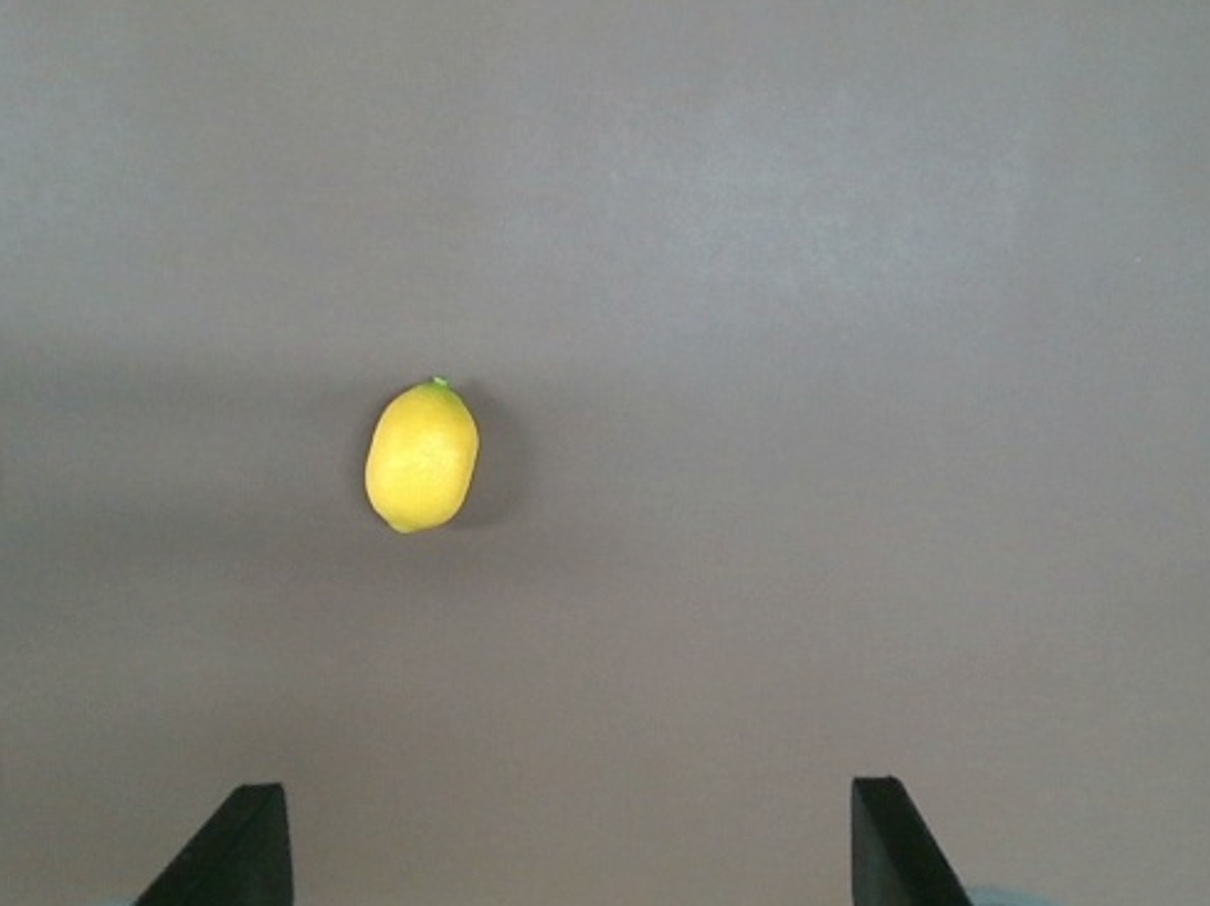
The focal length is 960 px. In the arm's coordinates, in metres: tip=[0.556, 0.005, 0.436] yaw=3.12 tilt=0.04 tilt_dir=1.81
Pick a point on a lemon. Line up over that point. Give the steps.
Lemon: pixel (423, 440)
Where the gripper would land: (604, 432)
Offset right in the picture ≈ -0.101 m
Offset up in the picture ≈ 0.005 m
Picture right, in the arm's axes = (cos(yaw), sin(yaw)) = (cos(3.12), sin(3.12)) = (-1.000, 0.022)
Picture up, in the arm's axes = (-sin(yaw), cos(yaw)) = (-0.022, -1.000)
Move = offset right × picture right + offset up × picture up = -0.101 × (-1.000, 0.022) + 0.005 × (-0.022, -1.000) = (0.101, -0.007) m
New position = tip + move = (0.556, 0.005) + (0.101, -0.007) = (0.657, -0.002) m
Length of the move = √(0.101² + (-0.007)²) = 0.101 m
Already lined up (within 0.02 m)? 0.101 ≥ 0.02, so no
